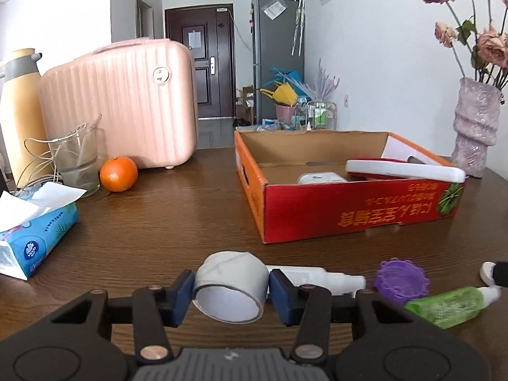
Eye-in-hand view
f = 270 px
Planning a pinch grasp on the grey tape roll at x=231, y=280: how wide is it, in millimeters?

The grey tape roll at x=231, y=280: about 38 millimeters.

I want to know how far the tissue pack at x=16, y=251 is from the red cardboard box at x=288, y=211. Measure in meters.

Estimated: 0.296 meters.

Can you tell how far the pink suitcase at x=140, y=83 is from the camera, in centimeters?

Close to 38.8 centimeters.

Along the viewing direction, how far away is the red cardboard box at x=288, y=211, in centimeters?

It's 26.4 centimeters away.

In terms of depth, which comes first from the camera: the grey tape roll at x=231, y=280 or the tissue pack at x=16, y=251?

The closer one is the grey tape roll.

